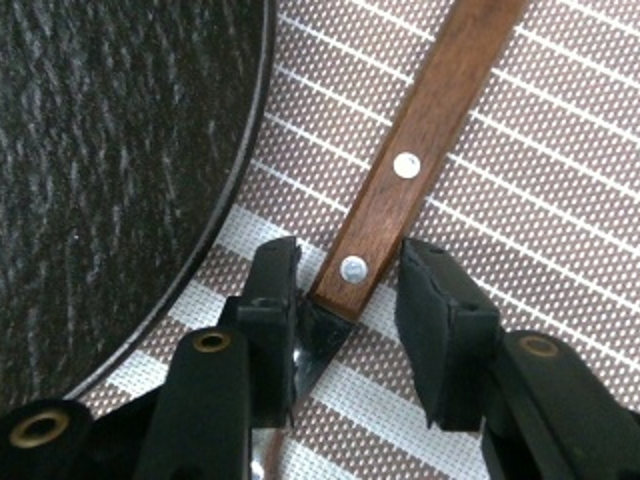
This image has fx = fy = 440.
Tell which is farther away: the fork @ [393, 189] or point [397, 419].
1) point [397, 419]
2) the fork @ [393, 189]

1)

